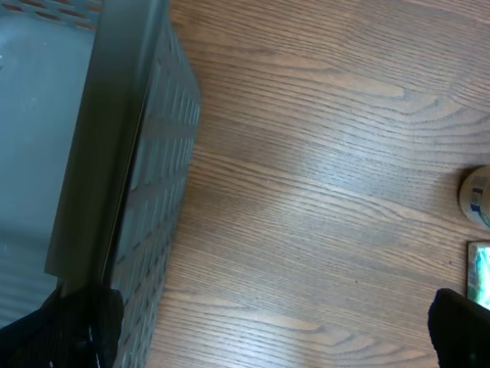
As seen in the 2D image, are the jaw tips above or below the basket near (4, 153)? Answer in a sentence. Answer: The jaw tips appear below the basket near (4, 153) in the 2D image.
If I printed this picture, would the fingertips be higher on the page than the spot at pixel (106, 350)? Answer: Yes.
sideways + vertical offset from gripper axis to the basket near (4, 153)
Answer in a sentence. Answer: The sideways and vertical offset from the gripper's axis to the basket near (4, 153) is 290 millimeters left and 54 millimeters down.
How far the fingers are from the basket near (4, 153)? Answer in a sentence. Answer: The Euclidean distance from the gripper fingertips to the basket near (4, 153) is 396 millimeters.
